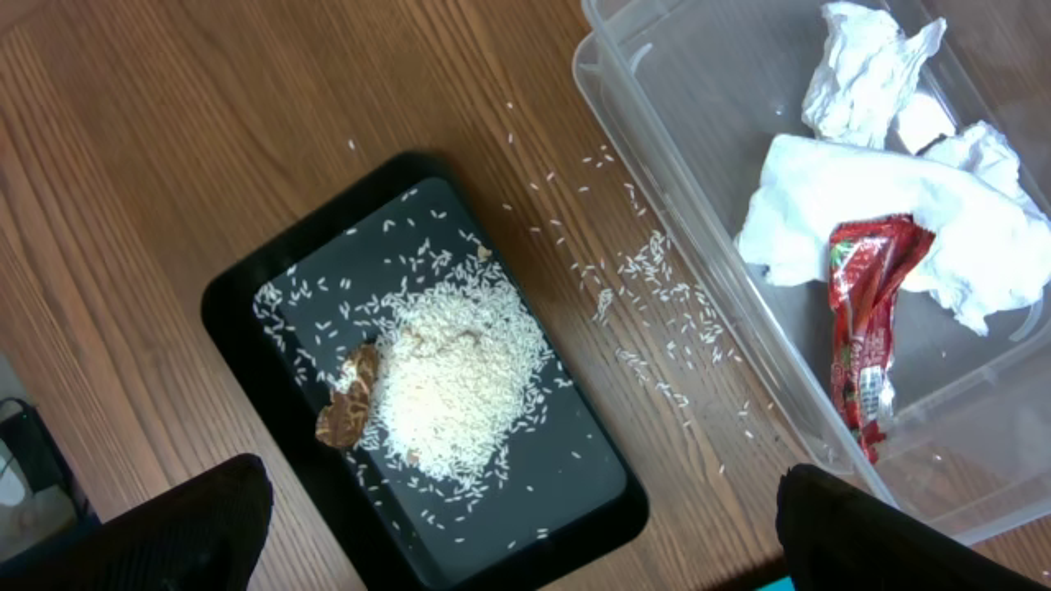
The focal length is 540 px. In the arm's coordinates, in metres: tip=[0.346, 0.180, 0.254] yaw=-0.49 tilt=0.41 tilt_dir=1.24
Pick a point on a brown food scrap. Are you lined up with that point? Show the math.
Brown food scrap: at (345, 416)
Where the gripper would land: (553, 327)
Gap right in the picture ≈ -0.134 m
Gap up in the picture ≈ -0.058 m
Picture right, in the arm's axes = (cos(yaw), sin(yaw)) = (cos(-0.49), sin(-0.49)) = (0.882, -0.471)
Picture up, in the arm's axes = (-sin(yaw), cos(yaw)) = (0.471, 0.882)
Move = gap right × picture right + gap up × picture up = -0.134 × (0.882, -0.471) + (-0.058) × (0.471, 0.882) = (-0.146, 0.012) m
Target = tip + move = (0.346, 0.180) + (-0.146, 0.012) = (0.200, 0.192) m
Distance to move = √((-0.146)² + 0.012²) = 0.146 m
Lined up (within 0.02 m)? 0.146 ≥ 0.02, so no
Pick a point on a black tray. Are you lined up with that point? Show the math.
Black tray: at (570, 493)
Where the gripper would land: (553, 327)
Gap right in the picture ≈ 0.013 m
Gap up in the picture ≈ -0.112 m
Picture right, in the arm's axes = (cos(yaw), sin(yaw)) = (cos(-0.49), sin(-0.49)) = (0.882, -0.471)
Picture up, in the arm's axes = (-sin(yaw), cos(yaw)) = (0.471, 0.882)
Move = gap right × picture right + gap up × picture up = 0.013 × (0.882, -0.471) + (-0.112) × (0.471, 0.882) = (-0.041, -0.105) m
Target = tip + move = (0.346, 0.180) + (-0.041, -0.105) = (0.305, 0.075) m
Distance to move = √((-0.041)² + (-0.105)²) = 0.113 m
Lined up (within 0.02 m)? 0.113 ≥ 0.02, so no
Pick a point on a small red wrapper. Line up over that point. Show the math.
Small red wrapper: at (877, 248)
Where the gripper would land: (553, 327)
Gap right in the picture ≈ 0.182 m
Gap up in the picture ≈ 0.053 m
Picture right, in the arm's axes = (cos(yaw), sin(yaw)) = (cos(-0.49), sin(-0.49)) = (0.882, -0.471)
Picture up, in the arm's axes = (-sin(yaw), cos(yaw)) = (0.471, 0.882)
Move = gap right × picture right + gap up × picture up = 0.182 × (0.882, -0.471) + 0.053 × (0.471, 0.882) = (0.185, -0.039) m
Target = tip + move = (0.346, 0.180) + (0.185, -0.039) = (0.531, 0.141) m
Distance to move = √(0.185² + (-0.039)²) = 0.189 m
Lined up to begin with (within 0.02 m)? 0.189 ≥ 0.02, so no
